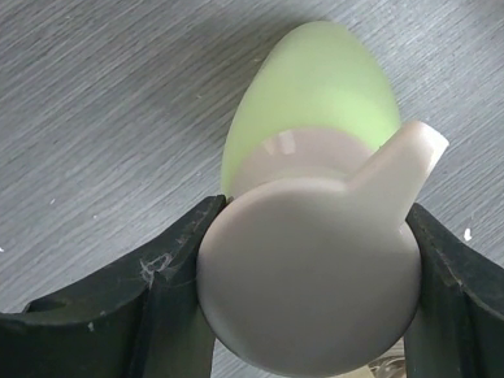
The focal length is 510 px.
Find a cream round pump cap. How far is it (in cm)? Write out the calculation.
Location: (308, 263)
Opposite edges: (304, 176), (379, 355)
Size in pixels = √((379 - 304)² + (355 - 176)²) = 194 px
True size ≈ 4.2 cm
Distance from the camera = focal length · true size / size in pixels = 510 · 4.2 / 194 = 11.0 cm
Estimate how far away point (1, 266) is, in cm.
26.4
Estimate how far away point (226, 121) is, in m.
0.276
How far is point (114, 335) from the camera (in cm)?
6.5
